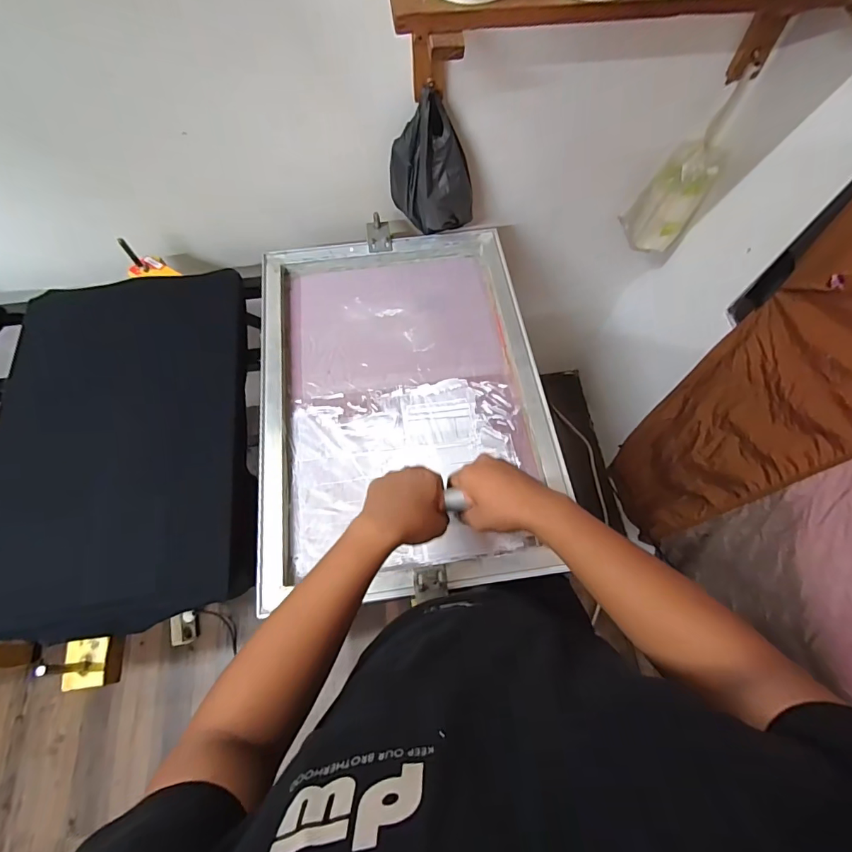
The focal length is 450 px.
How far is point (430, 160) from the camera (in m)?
0.762
